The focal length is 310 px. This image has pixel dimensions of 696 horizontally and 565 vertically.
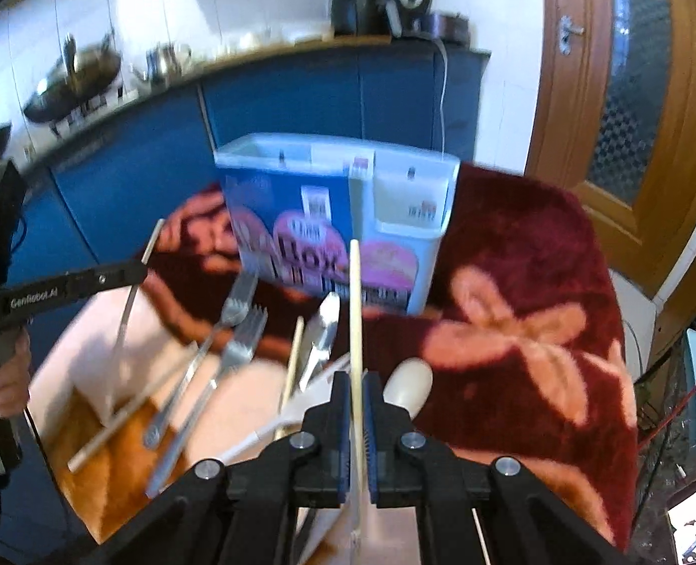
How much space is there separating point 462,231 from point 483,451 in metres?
0.230

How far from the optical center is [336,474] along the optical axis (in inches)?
2.52

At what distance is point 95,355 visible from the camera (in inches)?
9.23

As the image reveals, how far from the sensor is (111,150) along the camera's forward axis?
1.543ft

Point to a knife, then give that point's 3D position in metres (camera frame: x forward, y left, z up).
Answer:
[323, 336], at (0.225, 0.018, -0.040)

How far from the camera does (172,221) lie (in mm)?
399

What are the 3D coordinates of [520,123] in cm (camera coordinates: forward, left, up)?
(113.2, -79.3, 75.9)

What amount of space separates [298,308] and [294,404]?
93 mm

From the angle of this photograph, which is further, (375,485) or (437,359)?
(437,359)

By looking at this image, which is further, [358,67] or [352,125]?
[352,125]

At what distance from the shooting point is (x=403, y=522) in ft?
0.439

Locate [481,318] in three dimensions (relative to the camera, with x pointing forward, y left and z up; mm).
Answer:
(255, -119, -31)

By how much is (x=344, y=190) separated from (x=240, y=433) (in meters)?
0.173

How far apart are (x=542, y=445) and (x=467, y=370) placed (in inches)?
3.11

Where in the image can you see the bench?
[529,266]

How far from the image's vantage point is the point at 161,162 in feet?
1.876

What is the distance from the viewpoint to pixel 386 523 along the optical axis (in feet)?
0.442

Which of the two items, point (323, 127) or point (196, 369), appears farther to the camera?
point (323, 127)

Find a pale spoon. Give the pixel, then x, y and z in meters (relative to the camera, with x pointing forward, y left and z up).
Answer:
(408, 386), at (0.194, -0.040, -0.069)

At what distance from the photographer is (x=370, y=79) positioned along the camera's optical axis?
0.812 m
